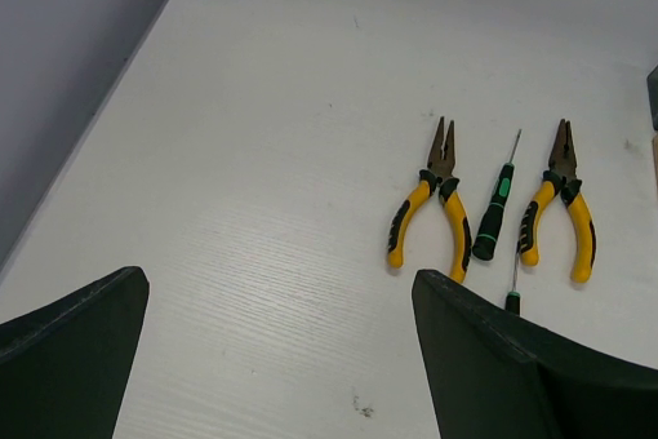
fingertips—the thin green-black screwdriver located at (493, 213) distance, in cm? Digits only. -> 31.6
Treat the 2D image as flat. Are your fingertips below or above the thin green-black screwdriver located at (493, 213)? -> below
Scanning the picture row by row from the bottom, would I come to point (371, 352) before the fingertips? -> yes
